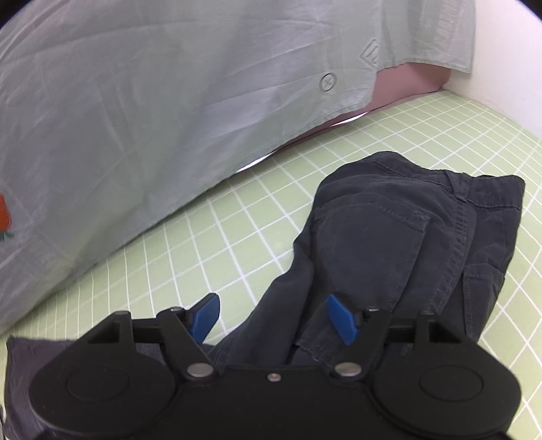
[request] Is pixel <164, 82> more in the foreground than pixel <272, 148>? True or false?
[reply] true
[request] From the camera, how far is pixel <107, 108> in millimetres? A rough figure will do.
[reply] 180 millimeters
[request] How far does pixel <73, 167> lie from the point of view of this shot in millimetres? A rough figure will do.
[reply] 196 millimeters
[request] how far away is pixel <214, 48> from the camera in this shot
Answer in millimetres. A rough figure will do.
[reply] 199 millimeters
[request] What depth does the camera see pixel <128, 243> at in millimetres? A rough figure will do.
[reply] 344 millimeters
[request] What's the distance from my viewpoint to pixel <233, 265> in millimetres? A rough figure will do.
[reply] 270 millimeters
